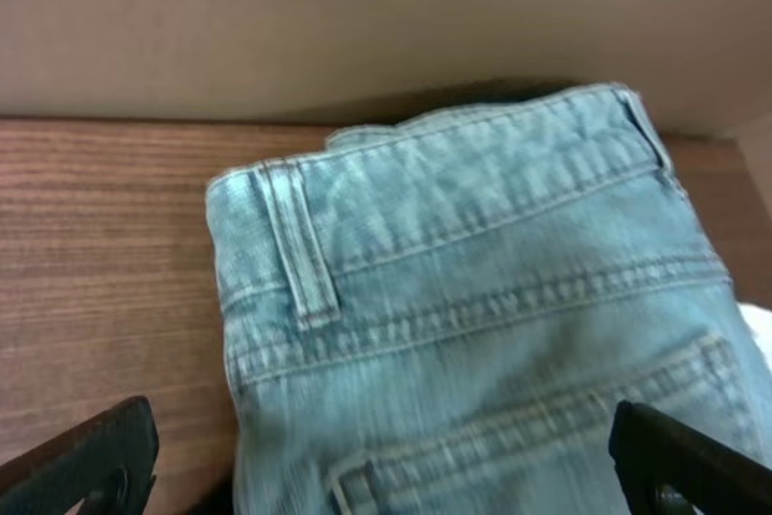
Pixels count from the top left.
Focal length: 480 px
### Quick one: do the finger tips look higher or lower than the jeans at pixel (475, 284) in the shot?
Lower.

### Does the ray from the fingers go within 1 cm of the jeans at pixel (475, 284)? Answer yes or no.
No.

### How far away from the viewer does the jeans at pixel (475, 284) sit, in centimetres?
14.5

